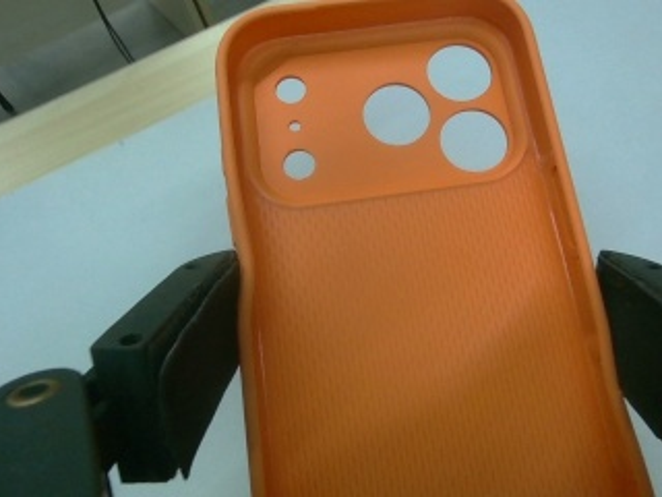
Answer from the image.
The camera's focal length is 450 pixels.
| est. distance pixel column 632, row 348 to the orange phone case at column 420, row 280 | 3.9 cm |
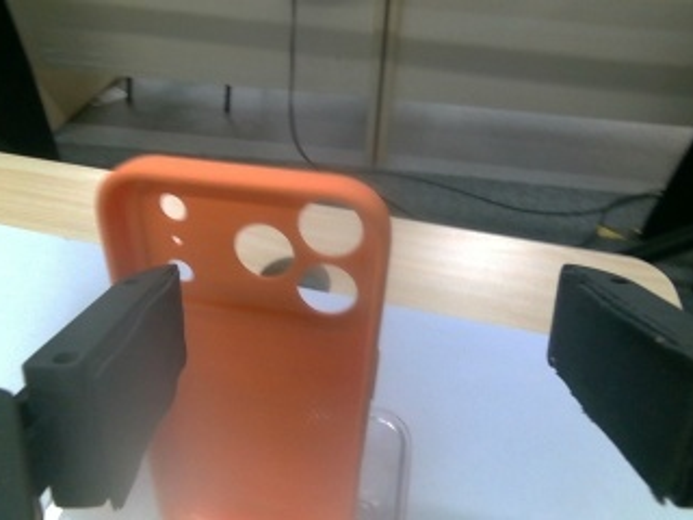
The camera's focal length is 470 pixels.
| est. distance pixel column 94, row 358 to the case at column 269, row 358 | 8.0 cm |
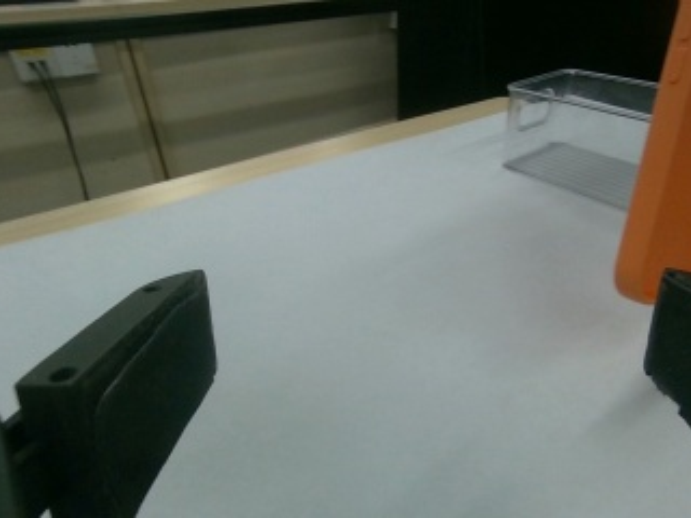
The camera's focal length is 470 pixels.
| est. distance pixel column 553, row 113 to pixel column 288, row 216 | 23.0 cm |
